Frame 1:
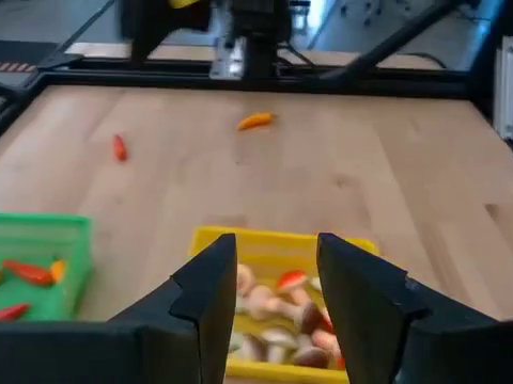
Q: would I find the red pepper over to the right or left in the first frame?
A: Left
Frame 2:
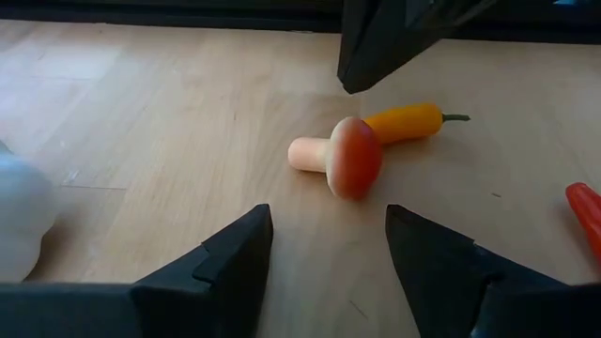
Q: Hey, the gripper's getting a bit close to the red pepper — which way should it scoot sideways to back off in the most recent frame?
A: Left
